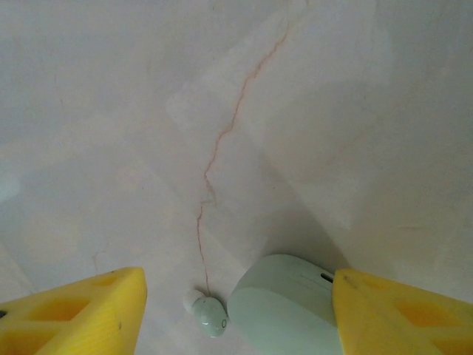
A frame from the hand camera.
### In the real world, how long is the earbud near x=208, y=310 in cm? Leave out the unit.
2.7

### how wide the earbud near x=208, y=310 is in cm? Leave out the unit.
1.4

